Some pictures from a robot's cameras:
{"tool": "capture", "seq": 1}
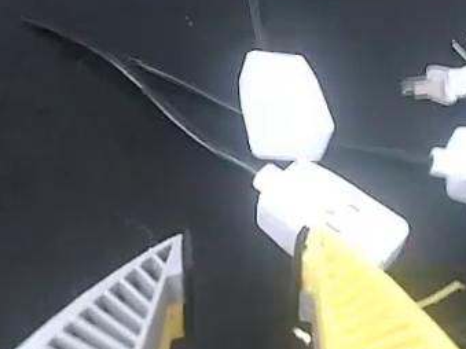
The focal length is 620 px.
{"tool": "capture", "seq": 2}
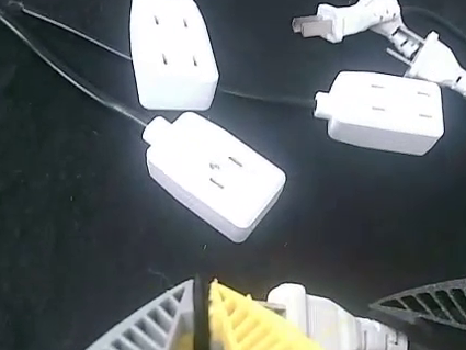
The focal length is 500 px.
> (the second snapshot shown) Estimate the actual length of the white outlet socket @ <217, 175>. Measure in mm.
Somewhere around 56 millimeters.
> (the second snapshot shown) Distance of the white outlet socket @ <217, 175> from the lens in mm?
The depth is 183 millimeters.
